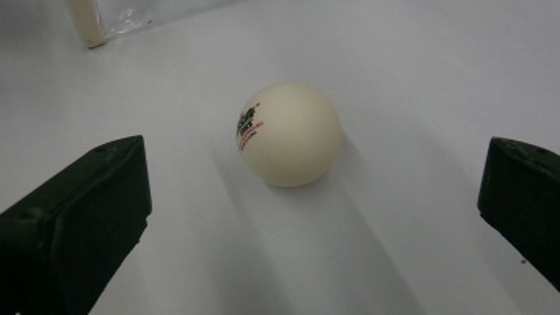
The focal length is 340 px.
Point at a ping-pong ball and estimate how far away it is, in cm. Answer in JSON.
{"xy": [289, 124], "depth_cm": 11.3}
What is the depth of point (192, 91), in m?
0.17
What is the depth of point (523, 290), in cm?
12.1
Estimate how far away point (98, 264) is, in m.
0.07
